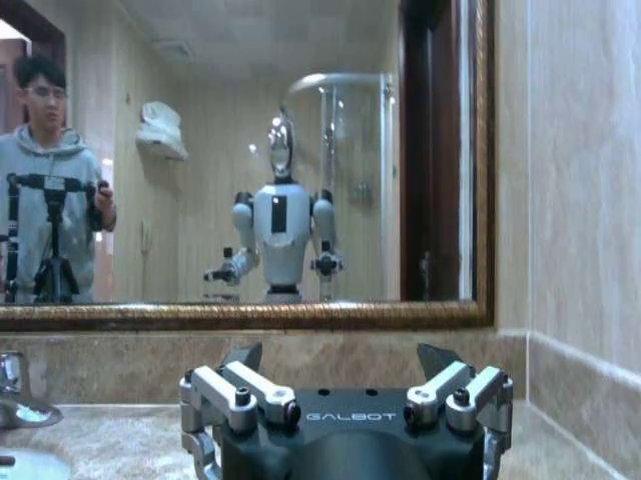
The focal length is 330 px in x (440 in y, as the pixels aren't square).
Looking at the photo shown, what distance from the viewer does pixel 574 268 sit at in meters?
0.621

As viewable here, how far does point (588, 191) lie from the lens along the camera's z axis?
1.916 ft

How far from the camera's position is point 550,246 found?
69.1cm

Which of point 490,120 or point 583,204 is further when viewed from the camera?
point 490,120

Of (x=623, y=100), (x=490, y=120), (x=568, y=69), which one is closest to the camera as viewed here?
(x=623, y=100)

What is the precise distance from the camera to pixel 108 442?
622 mm

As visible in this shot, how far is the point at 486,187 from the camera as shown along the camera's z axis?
747 mm

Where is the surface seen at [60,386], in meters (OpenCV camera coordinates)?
(-0.617, 0.244, 0.758)

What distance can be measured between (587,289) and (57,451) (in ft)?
3.292

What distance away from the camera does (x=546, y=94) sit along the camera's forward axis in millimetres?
689

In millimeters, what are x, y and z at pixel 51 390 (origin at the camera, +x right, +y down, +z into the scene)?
(-637, 251, 757)

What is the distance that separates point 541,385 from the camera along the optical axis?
0.710 m

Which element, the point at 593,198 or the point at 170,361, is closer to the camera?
the point at 593,198

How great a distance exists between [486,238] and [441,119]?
105.8 centimetres

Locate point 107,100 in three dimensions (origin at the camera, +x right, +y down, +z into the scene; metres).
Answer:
(-1.435, -0.730, 2.146)

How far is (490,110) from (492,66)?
79 mm

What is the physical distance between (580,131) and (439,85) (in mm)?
1188

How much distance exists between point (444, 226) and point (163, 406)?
4.487 ft

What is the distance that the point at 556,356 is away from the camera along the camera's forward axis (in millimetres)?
664

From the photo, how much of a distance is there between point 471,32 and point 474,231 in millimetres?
345

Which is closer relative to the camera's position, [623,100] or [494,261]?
[623,100]

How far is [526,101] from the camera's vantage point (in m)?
0.766

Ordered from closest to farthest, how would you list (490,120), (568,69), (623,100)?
(623,100), (568,69), (490,120)
